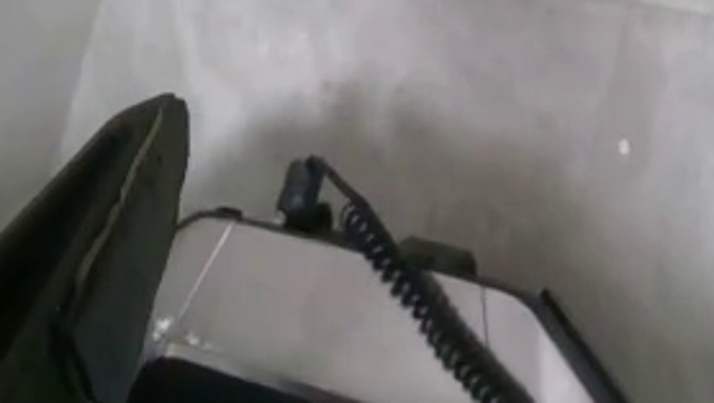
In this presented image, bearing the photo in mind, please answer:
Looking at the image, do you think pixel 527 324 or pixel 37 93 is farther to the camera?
pixel 37 93

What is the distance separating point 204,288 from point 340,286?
3.76 inches

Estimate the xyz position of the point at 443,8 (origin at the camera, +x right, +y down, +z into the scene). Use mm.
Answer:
(79, -174, 747)

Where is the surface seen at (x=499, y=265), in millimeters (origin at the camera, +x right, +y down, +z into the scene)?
(123, 54, 712)

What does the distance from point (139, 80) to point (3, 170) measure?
0.152 metres

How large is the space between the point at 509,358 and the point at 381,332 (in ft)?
0.247

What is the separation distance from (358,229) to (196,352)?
0.129 metres

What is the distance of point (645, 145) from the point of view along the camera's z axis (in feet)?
2.189

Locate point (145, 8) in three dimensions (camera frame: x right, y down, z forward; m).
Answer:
(-0.211, -0.196, 0.871)

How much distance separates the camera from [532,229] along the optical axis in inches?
27.62

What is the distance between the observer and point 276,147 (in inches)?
31.72

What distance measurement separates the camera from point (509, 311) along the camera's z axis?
0.472 m

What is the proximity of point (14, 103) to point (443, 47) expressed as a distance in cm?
41.4

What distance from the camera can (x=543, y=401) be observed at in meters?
0.459

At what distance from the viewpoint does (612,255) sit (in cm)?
67.3

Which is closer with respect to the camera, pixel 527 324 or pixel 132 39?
pixel 527 324

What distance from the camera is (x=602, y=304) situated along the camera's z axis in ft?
2.212

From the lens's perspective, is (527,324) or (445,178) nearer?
(527,324)

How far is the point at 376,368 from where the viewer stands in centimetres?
49.2

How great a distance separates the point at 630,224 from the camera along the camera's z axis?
669 millimetres

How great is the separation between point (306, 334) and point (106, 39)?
0.502m
